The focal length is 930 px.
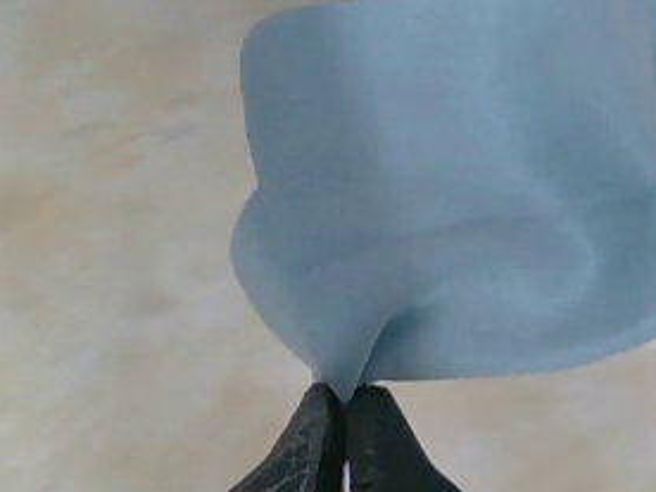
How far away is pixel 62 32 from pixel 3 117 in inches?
0.94

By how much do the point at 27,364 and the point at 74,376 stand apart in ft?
0.039

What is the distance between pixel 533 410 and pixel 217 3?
0.118 metres

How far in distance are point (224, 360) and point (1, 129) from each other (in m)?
0.073

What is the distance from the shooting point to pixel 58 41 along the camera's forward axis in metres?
0.207

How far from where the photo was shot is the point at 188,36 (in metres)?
0.205

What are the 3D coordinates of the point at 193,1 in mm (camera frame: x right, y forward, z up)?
(-29, 203, 52)

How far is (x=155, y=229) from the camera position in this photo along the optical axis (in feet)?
0.710

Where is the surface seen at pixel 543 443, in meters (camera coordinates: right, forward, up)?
(0.052, 0.223, -0.048)

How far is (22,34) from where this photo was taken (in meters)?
0.207

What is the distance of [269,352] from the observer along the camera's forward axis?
0.729 ft

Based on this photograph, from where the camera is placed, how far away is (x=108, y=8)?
205 mm

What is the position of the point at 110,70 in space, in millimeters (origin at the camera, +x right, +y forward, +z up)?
(-47, 208, 38)

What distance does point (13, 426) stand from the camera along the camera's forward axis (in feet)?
0.761

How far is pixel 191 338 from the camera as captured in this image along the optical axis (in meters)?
0.223

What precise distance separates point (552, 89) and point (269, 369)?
3.64 inches

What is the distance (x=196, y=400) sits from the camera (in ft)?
0.743
